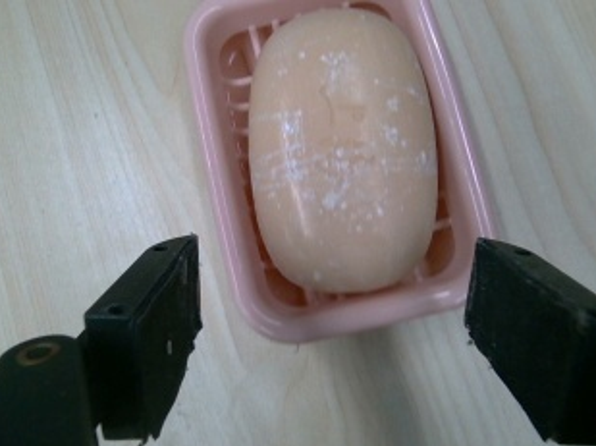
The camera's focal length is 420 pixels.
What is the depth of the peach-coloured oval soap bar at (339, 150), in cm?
12.9
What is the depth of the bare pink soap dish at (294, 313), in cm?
13.5
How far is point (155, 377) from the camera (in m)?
0.073
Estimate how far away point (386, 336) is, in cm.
16.0
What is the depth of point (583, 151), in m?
0.162
